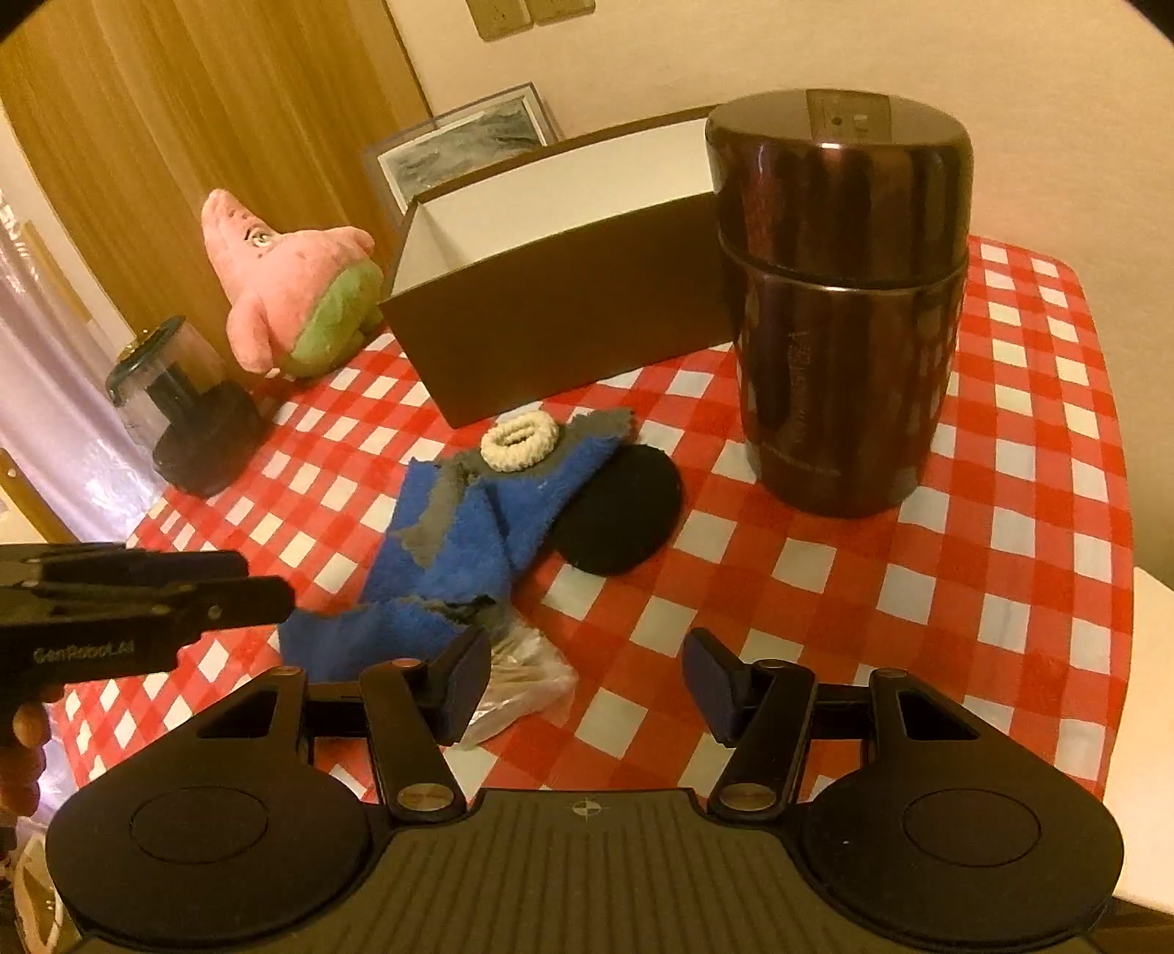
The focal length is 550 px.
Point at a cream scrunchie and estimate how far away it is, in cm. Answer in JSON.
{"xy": [521, 441], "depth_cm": 36.5}
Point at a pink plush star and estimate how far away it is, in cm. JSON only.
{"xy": [294, 285], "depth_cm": 44.1}
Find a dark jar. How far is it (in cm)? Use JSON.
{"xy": [183, 419], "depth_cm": 41.0}
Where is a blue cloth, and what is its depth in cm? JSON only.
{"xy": [454, 543], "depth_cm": 30.2}
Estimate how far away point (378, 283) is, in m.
0.526
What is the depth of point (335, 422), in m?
0.457
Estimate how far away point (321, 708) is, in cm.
8.2
